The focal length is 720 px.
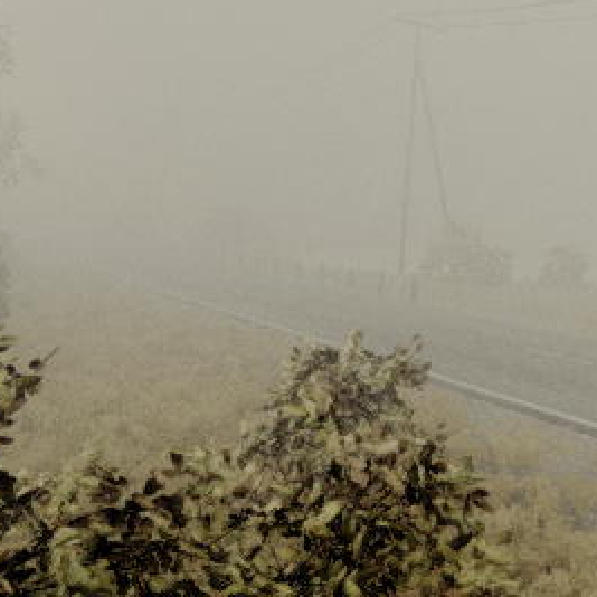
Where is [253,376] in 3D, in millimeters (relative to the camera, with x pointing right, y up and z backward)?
(-958, -1826, -16008)

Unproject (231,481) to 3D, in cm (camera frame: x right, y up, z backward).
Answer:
(-37, -103, -391)

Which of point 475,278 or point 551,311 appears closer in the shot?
point 551,311

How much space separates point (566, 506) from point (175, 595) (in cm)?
707

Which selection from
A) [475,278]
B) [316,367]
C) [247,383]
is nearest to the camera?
[316,367]

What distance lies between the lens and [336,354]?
349 inches

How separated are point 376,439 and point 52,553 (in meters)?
1.80

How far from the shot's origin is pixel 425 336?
68.0 feet

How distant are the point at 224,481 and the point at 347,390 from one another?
13.9ft

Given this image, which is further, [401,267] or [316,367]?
[401,267]

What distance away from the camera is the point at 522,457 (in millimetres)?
10888

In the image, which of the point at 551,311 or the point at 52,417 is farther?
the point at 551,311

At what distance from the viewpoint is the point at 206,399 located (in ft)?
47.8

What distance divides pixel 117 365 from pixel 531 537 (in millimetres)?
12144

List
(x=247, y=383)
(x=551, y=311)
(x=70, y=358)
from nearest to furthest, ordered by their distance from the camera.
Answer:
(x=247, y=383)
(x=70, y=358)
(x=551, y=311)

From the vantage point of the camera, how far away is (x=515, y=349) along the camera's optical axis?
18.6 m

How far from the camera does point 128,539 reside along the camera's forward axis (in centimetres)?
351

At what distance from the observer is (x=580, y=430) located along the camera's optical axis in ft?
40.8

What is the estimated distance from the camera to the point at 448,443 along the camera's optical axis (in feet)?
35.8

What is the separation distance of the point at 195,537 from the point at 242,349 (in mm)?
15044
